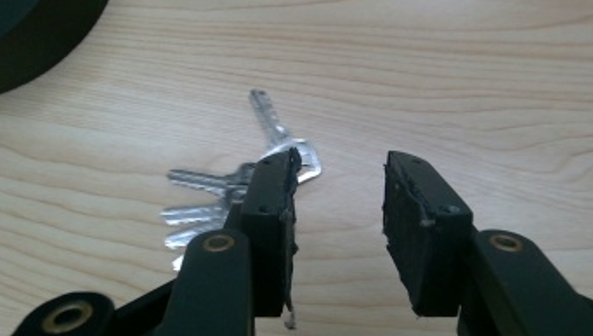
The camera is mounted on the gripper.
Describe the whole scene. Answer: A black gripper is held open above a light surface with wood grain. Several silver-coloured keys lie on the surface, partly hidden by the left jaw. Part of a dark, rounded object shows in the top left corner.
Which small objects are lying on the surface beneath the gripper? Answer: Silver-coloured keys
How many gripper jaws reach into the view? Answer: Two gripper jaws reach into the view.
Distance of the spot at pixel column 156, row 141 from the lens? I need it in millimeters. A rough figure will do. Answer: 182
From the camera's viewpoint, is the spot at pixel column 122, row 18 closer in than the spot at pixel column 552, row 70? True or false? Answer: false
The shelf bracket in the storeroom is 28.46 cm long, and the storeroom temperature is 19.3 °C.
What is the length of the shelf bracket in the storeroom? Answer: The shelf bracket is 28.46 cm long.
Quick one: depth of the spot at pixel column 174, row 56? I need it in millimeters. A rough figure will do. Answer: 193
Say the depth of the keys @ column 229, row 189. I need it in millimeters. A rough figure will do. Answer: 169
